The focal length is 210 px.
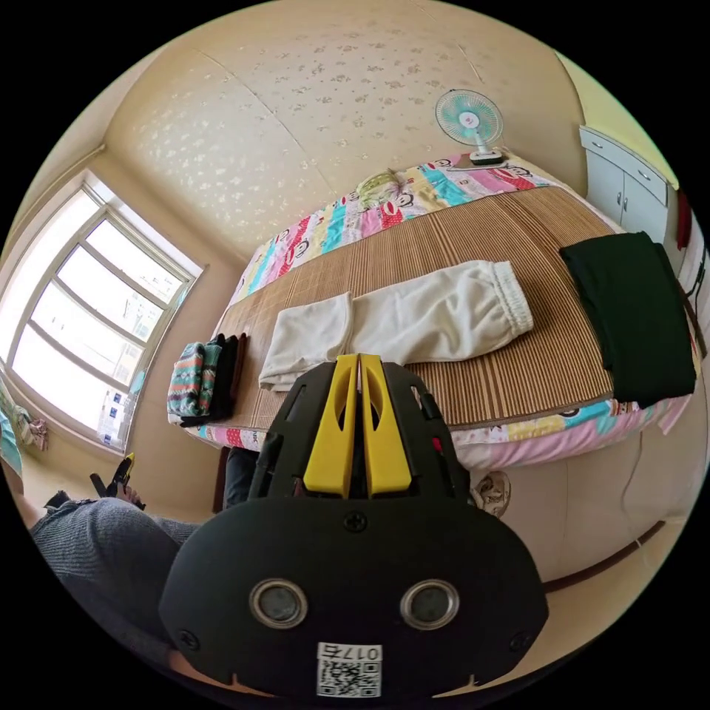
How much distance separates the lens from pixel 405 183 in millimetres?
996

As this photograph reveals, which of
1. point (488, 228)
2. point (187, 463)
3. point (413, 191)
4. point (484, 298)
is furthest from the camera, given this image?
point (187, 463)

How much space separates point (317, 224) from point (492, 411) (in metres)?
1.542

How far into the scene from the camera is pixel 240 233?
5.436 feet

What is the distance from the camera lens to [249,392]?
0.764 metres

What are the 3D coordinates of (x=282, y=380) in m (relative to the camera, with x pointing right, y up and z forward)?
(-0.231, -0.054, 0.616)

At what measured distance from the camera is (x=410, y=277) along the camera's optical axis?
61.4 centimetres

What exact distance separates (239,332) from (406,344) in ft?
3.324

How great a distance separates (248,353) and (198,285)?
4.718 ft

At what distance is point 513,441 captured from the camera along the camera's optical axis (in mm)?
305

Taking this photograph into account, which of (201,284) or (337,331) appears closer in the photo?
(337,331)

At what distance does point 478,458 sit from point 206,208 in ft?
8.397

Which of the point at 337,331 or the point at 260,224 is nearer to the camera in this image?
the point at 337,331

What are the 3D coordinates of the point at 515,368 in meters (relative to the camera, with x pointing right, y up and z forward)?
(0.328, -0.012, 0.357)

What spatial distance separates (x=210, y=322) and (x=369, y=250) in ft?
5.570

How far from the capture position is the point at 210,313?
1.691 metres

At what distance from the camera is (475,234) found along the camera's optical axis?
561 millimetres

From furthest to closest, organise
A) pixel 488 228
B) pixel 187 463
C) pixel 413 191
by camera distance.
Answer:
pixel 187 463, pixel 413 191, pixel 488 228

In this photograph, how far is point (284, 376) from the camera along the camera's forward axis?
61.4cm

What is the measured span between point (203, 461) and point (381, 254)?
2.065m

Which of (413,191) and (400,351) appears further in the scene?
(413,191)

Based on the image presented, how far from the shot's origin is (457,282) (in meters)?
0.463

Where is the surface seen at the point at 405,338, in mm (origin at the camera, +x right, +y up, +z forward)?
(109, 54, 453)
